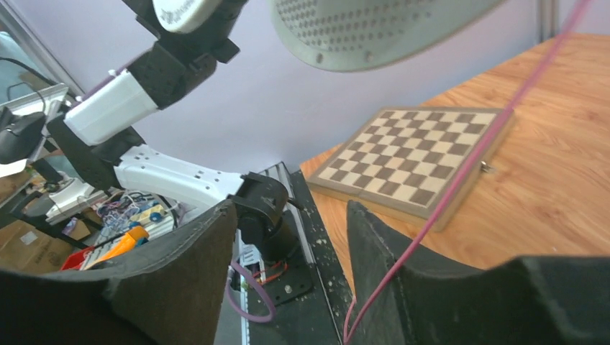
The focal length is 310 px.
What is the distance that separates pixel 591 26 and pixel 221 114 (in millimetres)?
837

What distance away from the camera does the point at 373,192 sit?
1.717ft

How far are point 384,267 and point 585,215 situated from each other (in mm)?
437

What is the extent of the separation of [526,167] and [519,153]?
0.04 meters

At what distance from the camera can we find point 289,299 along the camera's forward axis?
0.44 metres

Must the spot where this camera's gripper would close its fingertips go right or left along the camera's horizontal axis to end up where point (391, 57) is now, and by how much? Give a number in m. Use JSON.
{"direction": "right", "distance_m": 0.036}

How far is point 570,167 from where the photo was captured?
16.93 inches

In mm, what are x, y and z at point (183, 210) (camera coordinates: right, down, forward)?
(-303, 101, 787)

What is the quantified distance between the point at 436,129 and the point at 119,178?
0.56 meters

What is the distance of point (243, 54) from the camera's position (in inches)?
25.82

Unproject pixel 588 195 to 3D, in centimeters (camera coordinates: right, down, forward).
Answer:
(36.3, 3.2, 38.8)

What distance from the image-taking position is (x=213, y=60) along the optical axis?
337mm

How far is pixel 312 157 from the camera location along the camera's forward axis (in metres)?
0.79

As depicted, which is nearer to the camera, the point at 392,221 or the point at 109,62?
the point at 392,221

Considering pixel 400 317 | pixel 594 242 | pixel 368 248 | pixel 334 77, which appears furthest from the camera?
pixel 334 77

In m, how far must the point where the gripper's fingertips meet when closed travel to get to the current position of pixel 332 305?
0.34

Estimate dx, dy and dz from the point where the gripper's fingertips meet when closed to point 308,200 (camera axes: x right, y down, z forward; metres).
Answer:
(0.019, 0.045, 0.495)

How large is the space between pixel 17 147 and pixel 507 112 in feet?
2.65

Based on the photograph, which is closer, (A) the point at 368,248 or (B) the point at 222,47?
(A) the point at 368,248

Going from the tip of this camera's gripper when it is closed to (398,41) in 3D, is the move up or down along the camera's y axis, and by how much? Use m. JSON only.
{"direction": "up", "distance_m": 0.061}

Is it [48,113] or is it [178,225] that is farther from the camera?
[178,225]

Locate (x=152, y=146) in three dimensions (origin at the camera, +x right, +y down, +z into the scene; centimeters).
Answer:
(-34.5, -5.7, 70.9)

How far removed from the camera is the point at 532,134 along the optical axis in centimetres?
51.0

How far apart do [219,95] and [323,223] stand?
1.194ft

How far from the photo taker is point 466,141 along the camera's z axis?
0.53m

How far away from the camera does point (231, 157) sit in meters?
0.76

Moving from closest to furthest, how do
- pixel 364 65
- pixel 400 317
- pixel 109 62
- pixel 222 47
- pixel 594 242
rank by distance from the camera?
1. pixel 400 317
2. pixel 364 65
3. pixel 222 47
4. pixel 594 242
5. pixel 109 62
